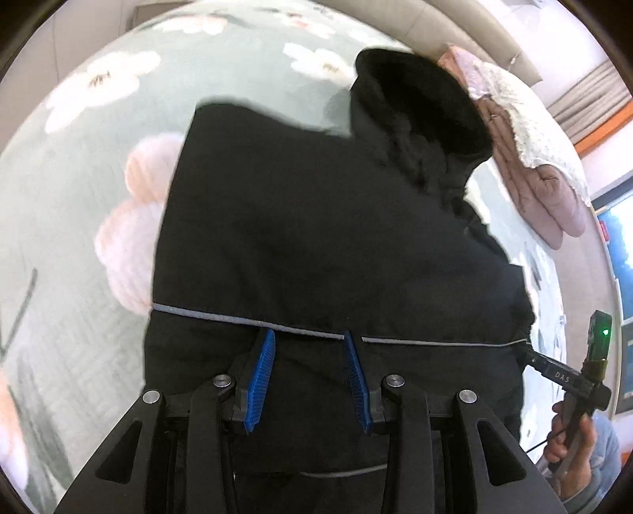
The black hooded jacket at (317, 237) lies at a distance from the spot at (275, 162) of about 5.8 cm.
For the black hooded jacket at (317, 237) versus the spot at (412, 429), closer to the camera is the spot at (412, 429).
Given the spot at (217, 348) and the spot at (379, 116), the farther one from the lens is the spot at (379, 116).
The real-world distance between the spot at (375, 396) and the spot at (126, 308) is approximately 16.4 cm.
